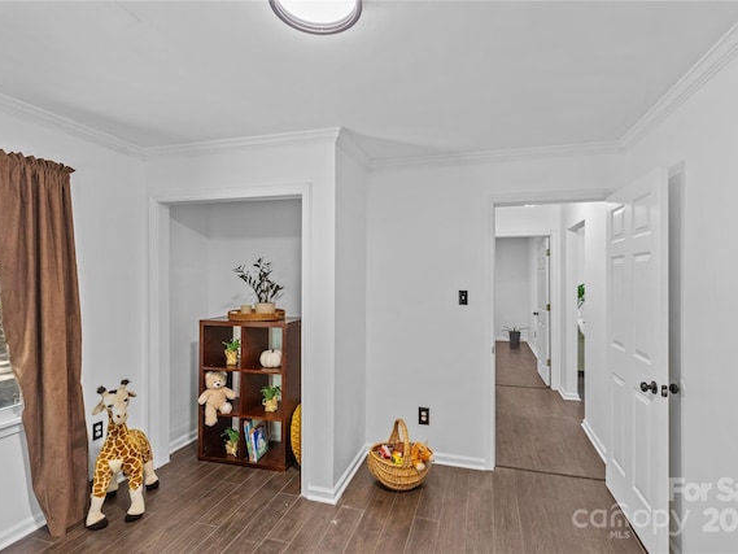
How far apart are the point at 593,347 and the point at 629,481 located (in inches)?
52.8

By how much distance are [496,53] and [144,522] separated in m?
3.04

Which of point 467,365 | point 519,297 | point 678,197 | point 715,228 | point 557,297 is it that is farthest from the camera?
point 519,297

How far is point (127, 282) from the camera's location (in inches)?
116

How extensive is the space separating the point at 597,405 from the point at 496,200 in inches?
76.3

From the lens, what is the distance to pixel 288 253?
3457 mm

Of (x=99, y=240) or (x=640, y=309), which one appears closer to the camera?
(x=640, y=309)

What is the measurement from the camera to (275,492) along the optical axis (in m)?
2.70

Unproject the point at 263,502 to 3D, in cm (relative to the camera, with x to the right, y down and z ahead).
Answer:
(-66, 142, 258)

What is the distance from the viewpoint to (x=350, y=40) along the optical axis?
5.20 feet

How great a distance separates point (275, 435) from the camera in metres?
3.46

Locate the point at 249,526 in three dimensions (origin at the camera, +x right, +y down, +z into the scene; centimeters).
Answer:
(-68, 142, 234)

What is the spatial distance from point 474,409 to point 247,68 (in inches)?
103

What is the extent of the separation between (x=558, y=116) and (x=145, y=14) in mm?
2042

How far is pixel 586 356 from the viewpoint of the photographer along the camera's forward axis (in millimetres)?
3639

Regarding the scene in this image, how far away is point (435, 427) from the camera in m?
3.11

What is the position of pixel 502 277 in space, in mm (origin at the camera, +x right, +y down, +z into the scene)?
(2998, 1, 8946)

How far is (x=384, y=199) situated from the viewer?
3191 millimetres

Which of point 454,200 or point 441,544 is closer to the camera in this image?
point 441,544

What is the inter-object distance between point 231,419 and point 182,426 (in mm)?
428

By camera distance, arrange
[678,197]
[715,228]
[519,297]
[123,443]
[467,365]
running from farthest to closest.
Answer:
[519,297] > [467,365] > [123,443] > [678,197] > [715,228]

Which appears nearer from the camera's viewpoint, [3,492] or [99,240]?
[3,492]

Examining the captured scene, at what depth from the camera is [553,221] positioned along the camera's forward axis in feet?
16.5
